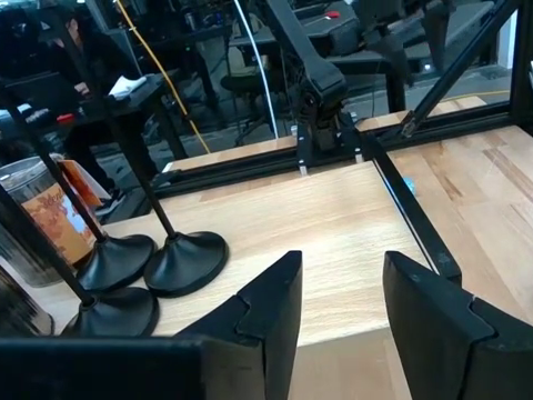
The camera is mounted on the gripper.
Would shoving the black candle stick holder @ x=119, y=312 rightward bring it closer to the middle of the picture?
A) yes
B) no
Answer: A) yes
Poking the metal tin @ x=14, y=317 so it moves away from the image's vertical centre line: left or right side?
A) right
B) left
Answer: A) right
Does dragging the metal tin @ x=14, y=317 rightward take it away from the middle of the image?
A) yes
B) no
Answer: B) no
